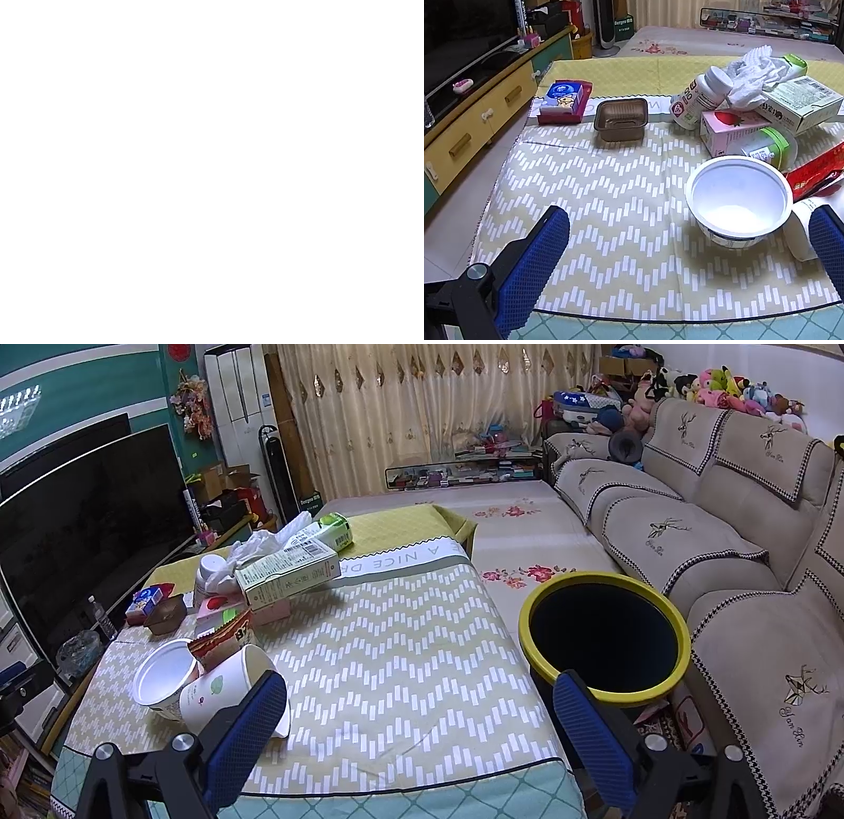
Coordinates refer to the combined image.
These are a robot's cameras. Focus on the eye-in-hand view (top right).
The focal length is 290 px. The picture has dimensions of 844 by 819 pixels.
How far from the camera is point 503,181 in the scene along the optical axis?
1.131ft

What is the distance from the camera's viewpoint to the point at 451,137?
1247 millimetres

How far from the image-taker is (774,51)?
1.88 metres

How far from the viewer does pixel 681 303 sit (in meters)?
0.23

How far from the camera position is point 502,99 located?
156.1 cm

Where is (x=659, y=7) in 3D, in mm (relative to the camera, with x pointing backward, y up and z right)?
(-2627, 1635, 213)

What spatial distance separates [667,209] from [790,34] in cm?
251.2

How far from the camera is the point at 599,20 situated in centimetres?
232.8

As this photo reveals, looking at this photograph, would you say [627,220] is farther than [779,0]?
No

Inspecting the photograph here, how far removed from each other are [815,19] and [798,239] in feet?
8.77

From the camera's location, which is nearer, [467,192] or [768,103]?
[768,103]

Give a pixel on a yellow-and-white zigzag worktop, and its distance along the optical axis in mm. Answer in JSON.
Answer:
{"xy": [611, 197], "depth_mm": 321}

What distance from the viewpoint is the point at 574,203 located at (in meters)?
0.32

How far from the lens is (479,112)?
1.41 meters

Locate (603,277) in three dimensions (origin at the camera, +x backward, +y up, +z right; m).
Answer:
(-0.254, -0.098, -0.030)

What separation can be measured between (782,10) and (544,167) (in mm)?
2729

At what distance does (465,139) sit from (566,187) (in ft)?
4.25

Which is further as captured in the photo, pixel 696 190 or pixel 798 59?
pixel 798 59
